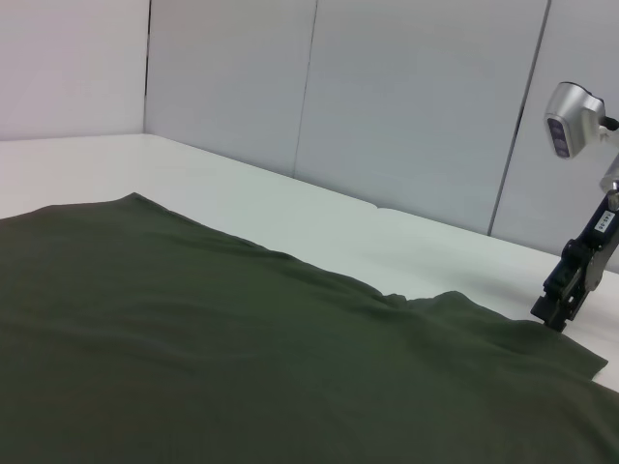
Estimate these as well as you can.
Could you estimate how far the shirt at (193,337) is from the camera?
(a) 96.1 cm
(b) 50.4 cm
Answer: (b)
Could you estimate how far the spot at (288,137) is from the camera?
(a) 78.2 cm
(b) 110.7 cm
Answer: (b)
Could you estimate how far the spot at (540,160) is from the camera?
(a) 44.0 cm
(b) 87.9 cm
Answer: (b)
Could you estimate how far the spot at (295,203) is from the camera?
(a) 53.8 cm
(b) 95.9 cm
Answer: (b)
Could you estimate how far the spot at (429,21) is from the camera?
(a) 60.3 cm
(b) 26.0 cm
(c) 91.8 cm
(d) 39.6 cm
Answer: (c)
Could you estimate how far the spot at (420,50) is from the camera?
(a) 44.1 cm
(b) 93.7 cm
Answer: (b)
